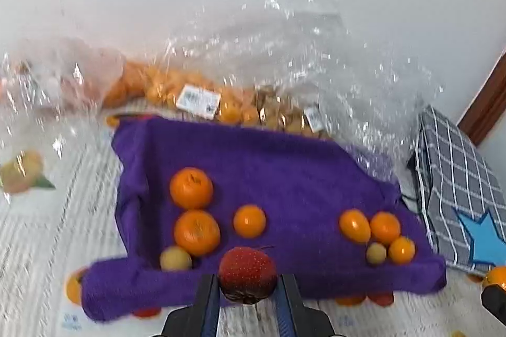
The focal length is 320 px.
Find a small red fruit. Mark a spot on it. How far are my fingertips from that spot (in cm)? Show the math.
Where the fingertips would meet: pixel (245, 285), depth ≈ 13.1 cm
Small red fruit: pixel (246, 274), depth ≈ 10.9 cm
Forward = object depth - fingertip depth = 10.9 - 13.1 = -2.2 cm
Right of the fingertips ≈ 0.1 cm
Down from the fingertips ≈ -1.0 cm
Total distance = √(forward² + right² + down²) = √((-2.2)² + 0.1² + (-1.0)²) = 2.4 cm
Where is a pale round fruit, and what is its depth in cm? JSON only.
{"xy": [174, 257], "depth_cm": 25.5}
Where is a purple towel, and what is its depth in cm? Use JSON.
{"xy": [299, 179], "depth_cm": 40.4}
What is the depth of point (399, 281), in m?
0.314
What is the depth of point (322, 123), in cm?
46.9
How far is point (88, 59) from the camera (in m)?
0.344
